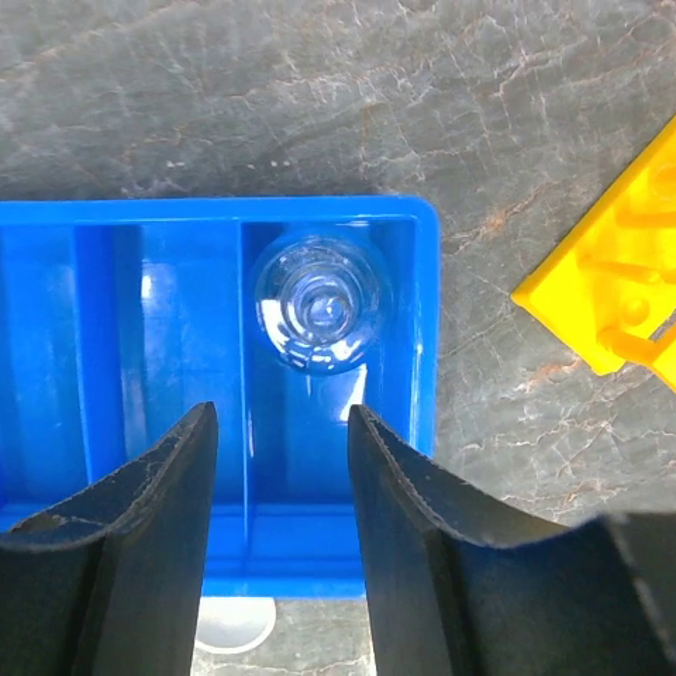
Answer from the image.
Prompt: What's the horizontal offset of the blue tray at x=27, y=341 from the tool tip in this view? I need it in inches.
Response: left 6.2

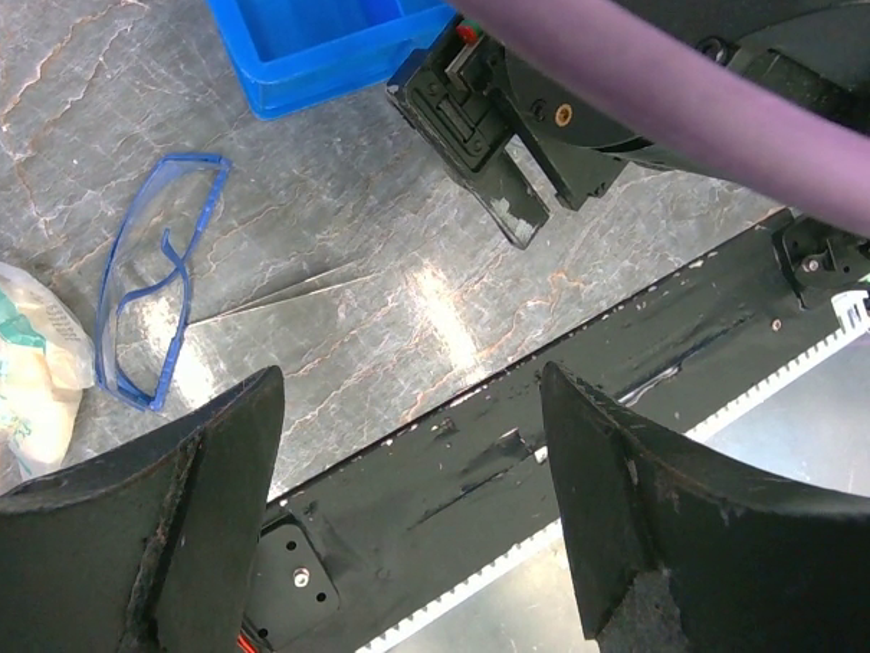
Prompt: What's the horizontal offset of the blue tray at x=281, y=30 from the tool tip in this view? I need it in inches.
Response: left 3.1

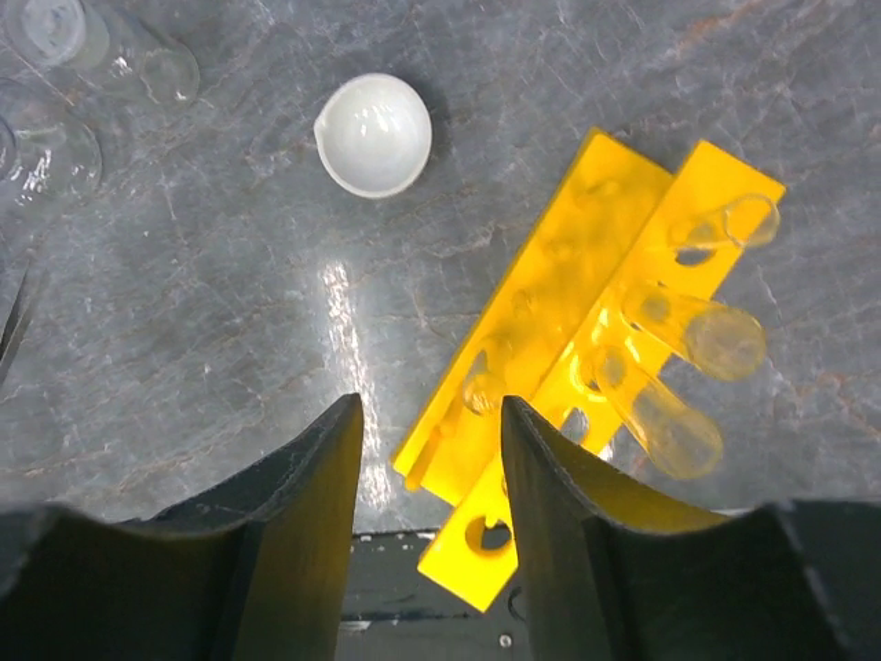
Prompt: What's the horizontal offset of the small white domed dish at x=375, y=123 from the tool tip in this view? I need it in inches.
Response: left 1.3

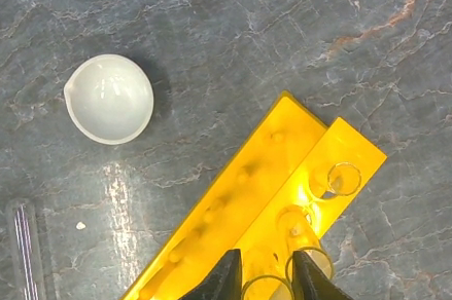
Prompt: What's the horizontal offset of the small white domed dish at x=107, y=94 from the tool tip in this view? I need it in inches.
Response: left 4.8

